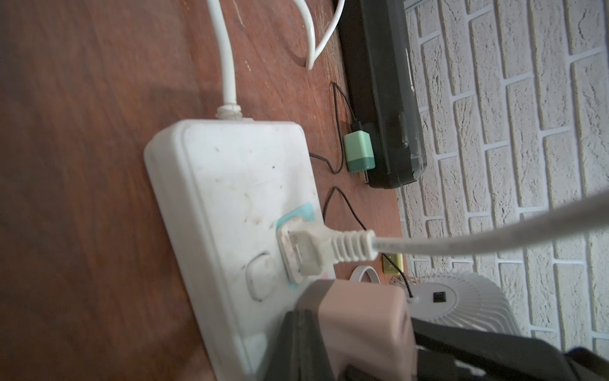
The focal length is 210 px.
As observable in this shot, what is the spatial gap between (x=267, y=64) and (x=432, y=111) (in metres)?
0.543

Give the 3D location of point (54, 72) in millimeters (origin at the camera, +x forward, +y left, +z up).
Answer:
(64, 74, 34)

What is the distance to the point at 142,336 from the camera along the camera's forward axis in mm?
78

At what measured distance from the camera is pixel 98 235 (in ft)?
0.226

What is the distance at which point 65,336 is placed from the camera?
6.2 centimetres

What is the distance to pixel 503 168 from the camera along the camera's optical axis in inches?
19.21

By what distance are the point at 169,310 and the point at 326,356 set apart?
64 millimetres

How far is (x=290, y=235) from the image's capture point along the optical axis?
0.328 ft

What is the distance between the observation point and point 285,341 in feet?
0.227

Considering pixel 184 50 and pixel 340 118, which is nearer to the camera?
pixel 184 50

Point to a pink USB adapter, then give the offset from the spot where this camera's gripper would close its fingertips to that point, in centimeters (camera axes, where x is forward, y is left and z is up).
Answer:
(359, 313), offset (-1.0, -2.4, 0.6)

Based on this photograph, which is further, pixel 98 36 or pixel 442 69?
pixel 442 69

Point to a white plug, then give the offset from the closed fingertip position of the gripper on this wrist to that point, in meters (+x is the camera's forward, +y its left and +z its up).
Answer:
(307,247), offset (0.003, -0.003, 0.028)

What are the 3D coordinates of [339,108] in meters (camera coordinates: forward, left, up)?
(0.257, -0.047, 0.097)

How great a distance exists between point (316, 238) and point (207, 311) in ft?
0.168

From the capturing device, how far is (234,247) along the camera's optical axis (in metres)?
0.079

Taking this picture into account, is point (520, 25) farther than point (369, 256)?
Yes

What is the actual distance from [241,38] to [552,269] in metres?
0.737

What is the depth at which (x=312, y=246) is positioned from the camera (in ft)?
0.316
